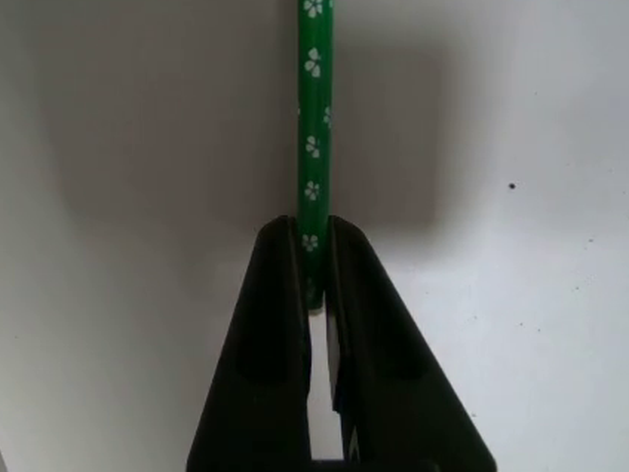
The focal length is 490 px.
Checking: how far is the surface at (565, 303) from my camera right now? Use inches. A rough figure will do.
7 in from the camera.

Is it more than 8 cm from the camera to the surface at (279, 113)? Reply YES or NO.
YES

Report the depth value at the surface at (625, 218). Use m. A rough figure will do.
It's roughly 0.16 m from the lens.

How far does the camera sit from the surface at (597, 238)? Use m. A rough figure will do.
About 0.16 m.

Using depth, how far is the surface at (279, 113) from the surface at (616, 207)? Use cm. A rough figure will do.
Roughly 11 cm in a straight line.

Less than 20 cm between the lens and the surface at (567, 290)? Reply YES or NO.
YES

